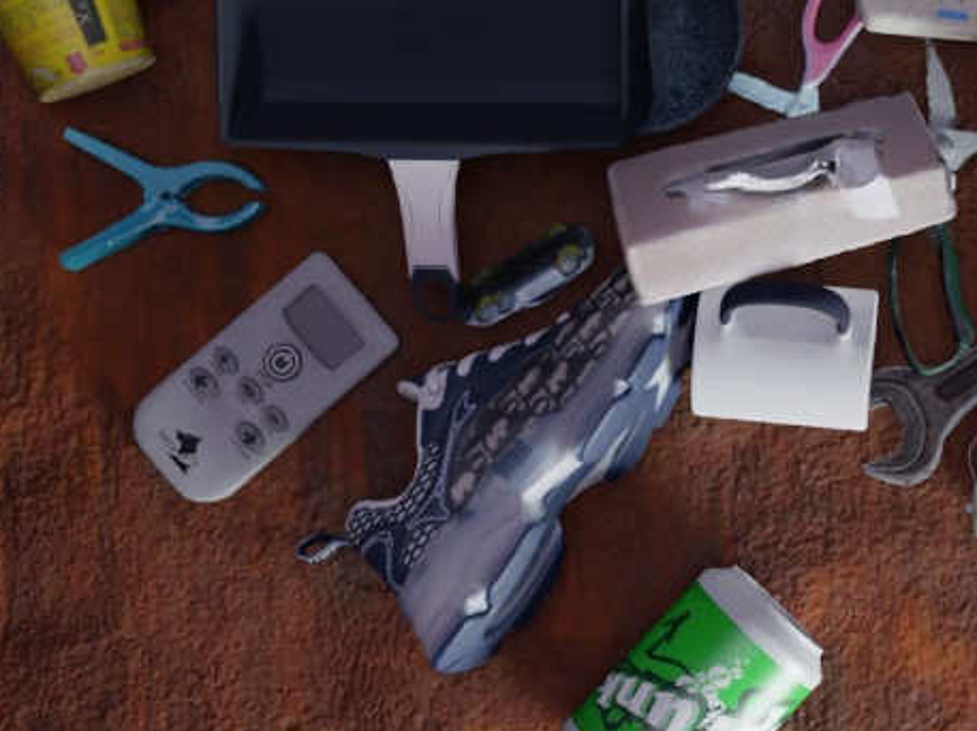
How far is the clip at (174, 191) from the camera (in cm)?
113.6
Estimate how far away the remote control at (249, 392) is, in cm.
112.6
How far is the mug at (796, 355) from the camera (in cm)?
109.0
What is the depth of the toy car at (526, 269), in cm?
113.0
